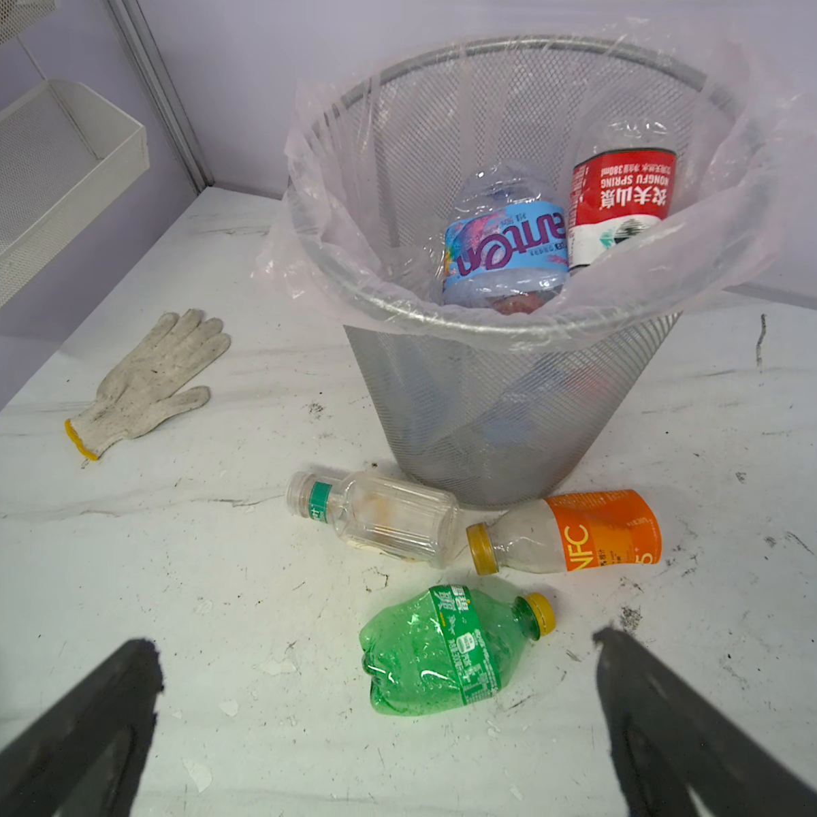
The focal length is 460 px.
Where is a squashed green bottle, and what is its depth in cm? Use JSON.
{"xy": [444, 645], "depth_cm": 34.8}
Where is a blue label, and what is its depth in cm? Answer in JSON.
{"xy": [517, 236], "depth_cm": 32.5}
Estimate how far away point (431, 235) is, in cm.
42.4
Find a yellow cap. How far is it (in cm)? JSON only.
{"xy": [481, 546], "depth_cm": 38.7}
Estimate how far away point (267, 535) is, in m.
0.462
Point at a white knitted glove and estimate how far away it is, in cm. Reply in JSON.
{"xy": [135, 404], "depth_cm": 56.8}
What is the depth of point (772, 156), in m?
0.216
